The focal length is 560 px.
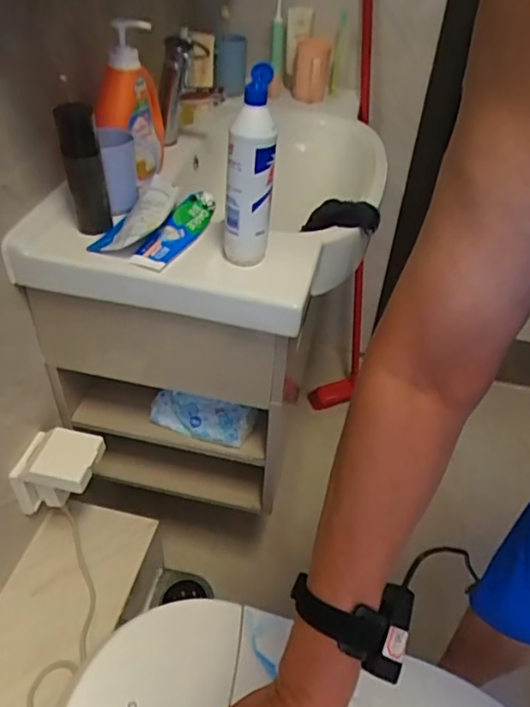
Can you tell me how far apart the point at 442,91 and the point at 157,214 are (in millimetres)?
937

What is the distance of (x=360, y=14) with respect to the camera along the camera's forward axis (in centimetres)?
128.2

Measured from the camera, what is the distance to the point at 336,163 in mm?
1254

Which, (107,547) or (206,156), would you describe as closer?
(107,547)

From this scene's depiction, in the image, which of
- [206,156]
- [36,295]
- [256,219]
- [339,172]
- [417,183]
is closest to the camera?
[256,219]

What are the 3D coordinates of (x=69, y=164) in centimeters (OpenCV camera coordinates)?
(-26.1, -25.3, 74.4)

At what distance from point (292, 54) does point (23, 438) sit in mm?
1016

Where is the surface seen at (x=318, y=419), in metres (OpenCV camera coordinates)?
(0.151, 0.185, 1.570)

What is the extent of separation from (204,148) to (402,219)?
643 millimetres

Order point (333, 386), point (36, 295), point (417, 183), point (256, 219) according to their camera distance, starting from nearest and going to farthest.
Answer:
point (256, 219) → point (36, 295) → point (417, 183) → point (333, 386)

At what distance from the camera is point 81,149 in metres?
0.738

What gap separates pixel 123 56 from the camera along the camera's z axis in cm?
81.9

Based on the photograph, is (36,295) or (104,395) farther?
(104,395)

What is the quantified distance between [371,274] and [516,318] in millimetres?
1303

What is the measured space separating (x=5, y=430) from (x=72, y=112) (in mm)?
488

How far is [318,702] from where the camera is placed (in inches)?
15.92

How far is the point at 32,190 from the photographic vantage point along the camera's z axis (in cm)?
81.1

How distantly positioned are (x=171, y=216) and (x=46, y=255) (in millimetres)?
181

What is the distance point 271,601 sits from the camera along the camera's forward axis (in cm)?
131.2

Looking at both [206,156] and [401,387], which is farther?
[206,156]

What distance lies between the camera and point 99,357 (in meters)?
0.906

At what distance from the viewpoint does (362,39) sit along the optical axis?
4.262 ft

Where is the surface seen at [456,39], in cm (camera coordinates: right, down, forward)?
(43.9, -71.8, 127.2)
